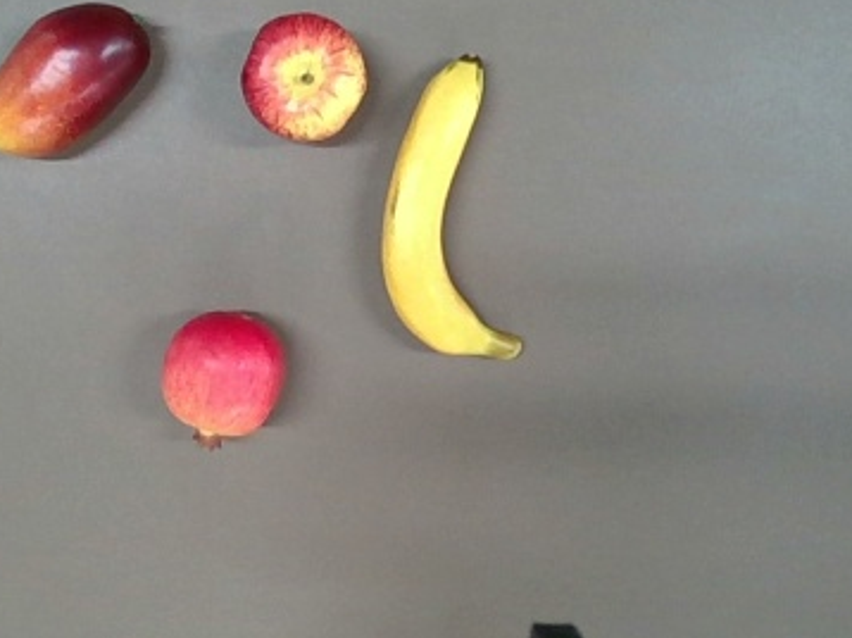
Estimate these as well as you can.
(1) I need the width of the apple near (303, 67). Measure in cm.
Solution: 6.8 cm or so.
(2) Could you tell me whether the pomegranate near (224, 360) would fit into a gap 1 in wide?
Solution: No
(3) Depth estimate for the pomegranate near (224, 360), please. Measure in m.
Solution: It's roughly 0.557 m from the lens.
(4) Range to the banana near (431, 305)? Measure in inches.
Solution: Its depth is about 22.7 in.
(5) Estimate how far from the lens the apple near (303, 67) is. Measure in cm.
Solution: That's 52.8 cm.
